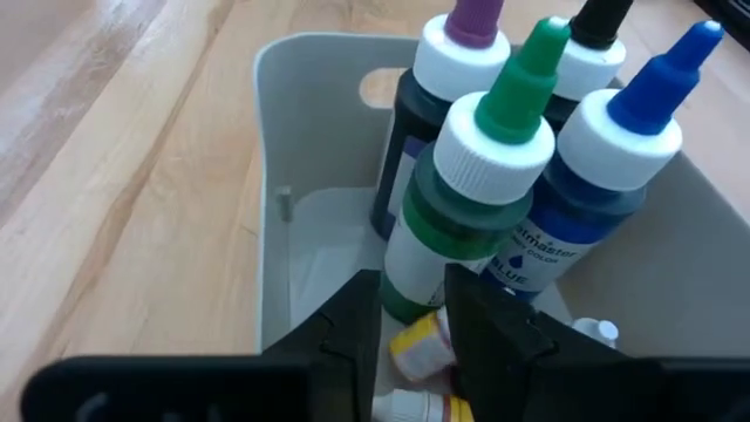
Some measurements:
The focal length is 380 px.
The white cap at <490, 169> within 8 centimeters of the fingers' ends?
Yes
